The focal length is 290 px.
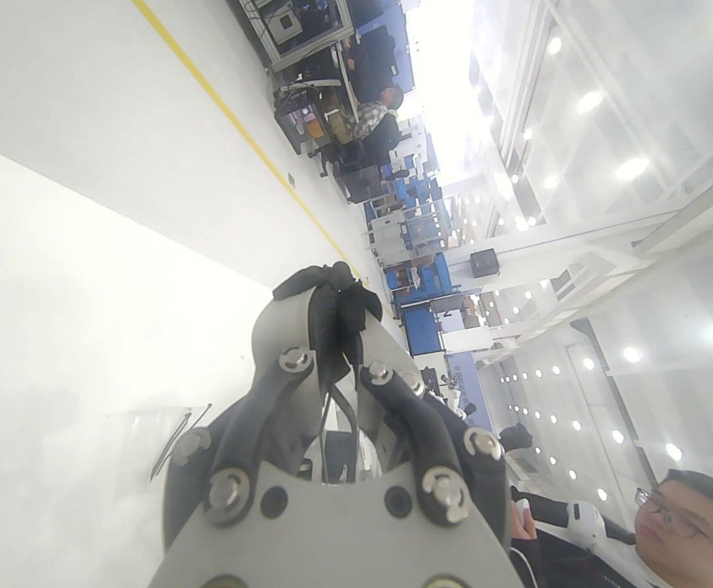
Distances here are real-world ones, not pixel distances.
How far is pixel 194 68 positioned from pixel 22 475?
7.534ft

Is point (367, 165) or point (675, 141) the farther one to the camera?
point (675, 141)

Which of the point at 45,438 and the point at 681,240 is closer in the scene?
the point at 45,438

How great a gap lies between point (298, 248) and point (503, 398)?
31.777ft

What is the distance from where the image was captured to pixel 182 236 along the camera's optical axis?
1.381 meters

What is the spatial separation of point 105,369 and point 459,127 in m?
8.551

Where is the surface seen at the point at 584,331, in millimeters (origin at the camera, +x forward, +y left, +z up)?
(8984, -6810, -1140)

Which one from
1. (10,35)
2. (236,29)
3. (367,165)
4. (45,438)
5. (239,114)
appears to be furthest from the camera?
(367,165)

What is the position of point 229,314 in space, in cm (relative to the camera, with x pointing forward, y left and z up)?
(56.3, 25.7, -4.1)

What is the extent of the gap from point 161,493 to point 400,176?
5448 millimetres

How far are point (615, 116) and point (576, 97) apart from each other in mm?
938

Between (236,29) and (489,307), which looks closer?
(236,29)

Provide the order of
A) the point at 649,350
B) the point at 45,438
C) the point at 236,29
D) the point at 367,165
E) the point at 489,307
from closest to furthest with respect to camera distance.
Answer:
the point at 45,438
the point at 236,29
the point at 367,165
the point at 649,350
the point at 489,307

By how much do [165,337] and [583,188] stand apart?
32.645ft

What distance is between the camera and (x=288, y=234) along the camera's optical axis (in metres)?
2.509

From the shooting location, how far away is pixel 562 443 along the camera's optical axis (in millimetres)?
8670

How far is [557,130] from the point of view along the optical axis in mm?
7383

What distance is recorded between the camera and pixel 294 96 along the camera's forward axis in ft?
9.331

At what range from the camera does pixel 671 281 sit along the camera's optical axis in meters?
7.150

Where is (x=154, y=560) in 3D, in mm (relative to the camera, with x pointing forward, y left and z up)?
(330, 243, -319)

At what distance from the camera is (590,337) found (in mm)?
8767

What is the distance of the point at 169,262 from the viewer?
0.452 metres

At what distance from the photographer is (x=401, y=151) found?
16.433 ft
